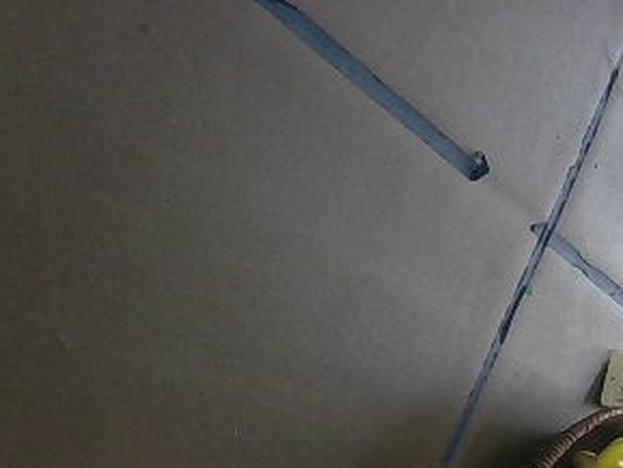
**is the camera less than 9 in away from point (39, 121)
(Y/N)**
N

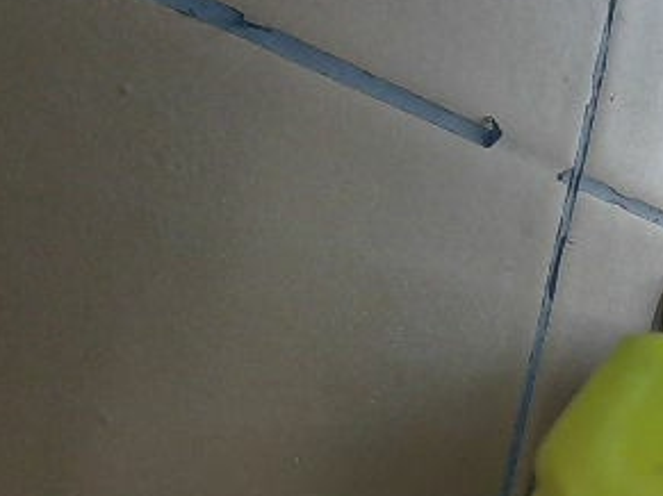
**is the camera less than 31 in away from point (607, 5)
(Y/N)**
Y

